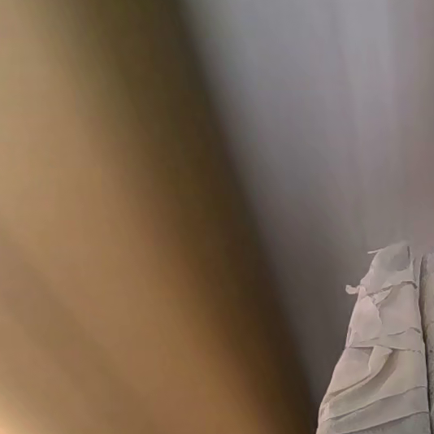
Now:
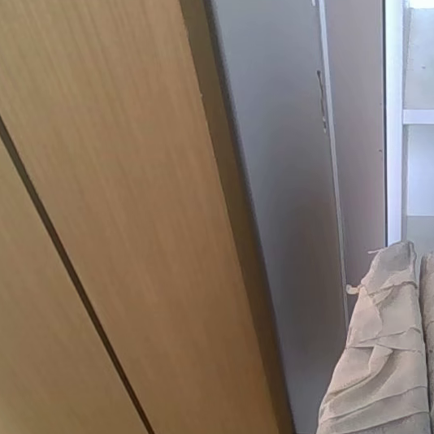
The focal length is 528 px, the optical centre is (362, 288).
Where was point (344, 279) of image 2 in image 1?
out of view
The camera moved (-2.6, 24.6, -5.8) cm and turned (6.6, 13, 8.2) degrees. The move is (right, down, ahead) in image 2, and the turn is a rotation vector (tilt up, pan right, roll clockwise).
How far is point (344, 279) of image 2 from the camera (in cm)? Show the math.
Same point in image 1: out of view, so can't triangulate
Estimated depth ≈ 55.8 cm
